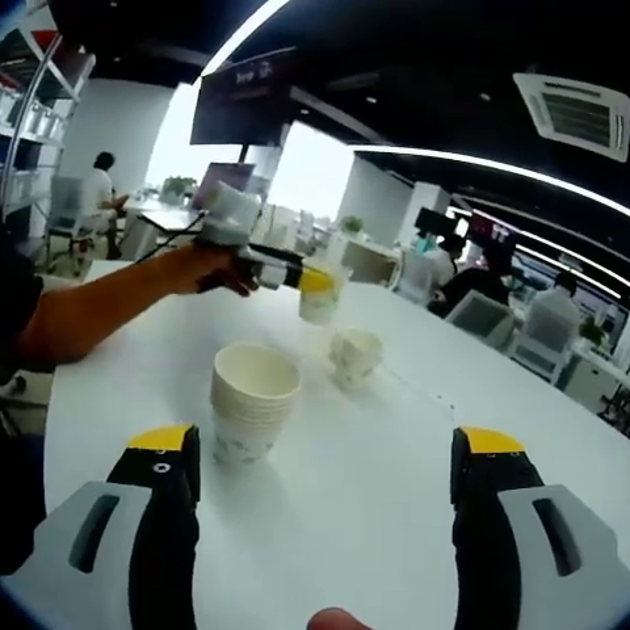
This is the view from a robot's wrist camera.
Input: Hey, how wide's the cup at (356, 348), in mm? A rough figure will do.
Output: 84 millimetres
